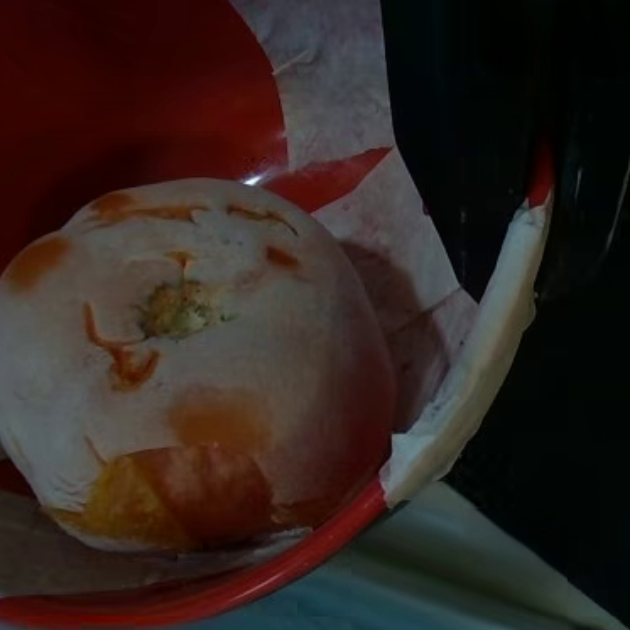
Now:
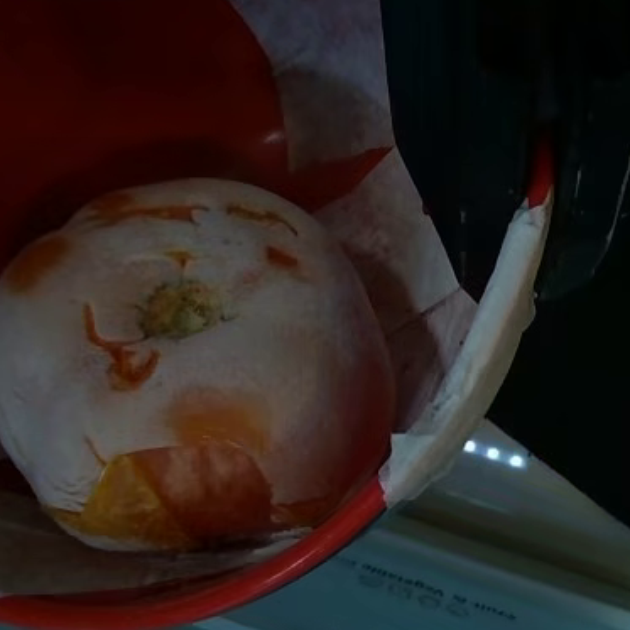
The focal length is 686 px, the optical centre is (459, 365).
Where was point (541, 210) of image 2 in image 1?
on the gripper
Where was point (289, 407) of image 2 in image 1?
moved
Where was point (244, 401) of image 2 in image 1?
moved
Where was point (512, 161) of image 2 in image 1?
on the gripper
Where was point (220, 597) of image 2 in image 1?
on the gripper
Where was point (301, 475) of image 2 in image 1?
on the gripper
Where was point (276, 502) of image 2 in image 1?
on the gripper
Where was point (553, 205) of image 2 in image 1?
on the gripper
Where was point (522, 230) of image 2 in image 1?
on the gripper
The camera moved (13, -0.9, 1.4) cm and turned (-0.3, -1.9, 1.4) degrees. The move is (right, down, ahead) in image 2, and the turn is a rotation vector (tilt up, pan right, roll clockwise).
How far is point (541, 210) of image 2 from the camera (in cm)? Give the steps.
Same point in image 1: it moves with the camera, so can't triangulate
Depth ≈ 7.3 cm
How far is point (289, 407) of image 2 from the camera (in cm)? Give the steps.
Same point in image 1: it moved, so can't triangulate
Depth ≈ 9.9 cm
